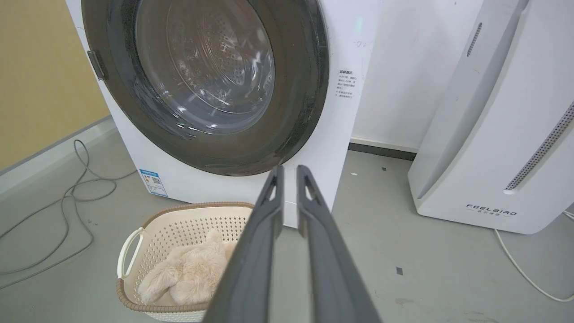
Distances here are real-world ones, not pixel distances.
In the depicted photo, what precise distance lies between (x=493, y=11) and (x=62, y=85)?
1.469 metres

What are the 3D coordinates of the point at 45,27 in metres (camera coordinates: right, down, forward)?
(-0.914, -0.499, 0.777)

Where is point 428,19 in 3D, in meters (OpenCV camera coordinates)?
(0.461, -0.451, 0.697)

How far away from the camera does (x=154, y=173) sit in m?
0.671

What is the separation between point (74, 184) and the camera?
2.697 ft

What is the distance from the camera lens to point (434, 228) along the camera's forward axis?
0.715 m

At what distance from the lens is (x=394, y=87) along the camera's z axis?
0.837 metres

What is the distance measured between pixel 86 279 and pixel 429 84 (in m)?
1.226

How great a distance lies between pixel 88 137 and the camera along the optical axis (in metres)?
1.038

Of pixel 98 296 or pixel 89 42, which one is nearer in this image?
pixel 89 42

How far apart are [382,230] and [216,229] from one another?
51.6 centimetres

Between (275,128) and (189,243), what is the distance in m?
0.428

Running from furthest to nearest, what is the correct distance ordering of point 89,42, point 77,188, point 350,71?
point 77,188
point 89,42
point 350,71

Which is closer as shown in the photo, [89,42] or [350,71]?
[350,71]

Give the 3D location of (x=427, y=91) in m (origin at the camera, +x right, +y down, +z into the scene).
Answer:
(0.526, -0.252, 0.812)

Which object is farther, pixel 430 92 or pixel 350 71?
pixel 430 92

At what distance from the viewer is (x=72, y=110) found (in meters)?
0.942

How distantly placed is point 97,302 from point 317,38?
74.6 centimetres

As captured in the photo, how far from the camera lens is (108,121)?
1125mm

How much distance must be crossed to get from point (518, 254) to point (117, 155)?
1.537m

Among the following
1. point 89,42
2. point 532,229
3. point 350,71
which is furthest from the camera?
point 532,229

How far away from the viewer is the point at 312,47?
32.6cm

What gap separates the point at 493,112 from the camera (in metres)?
0.484
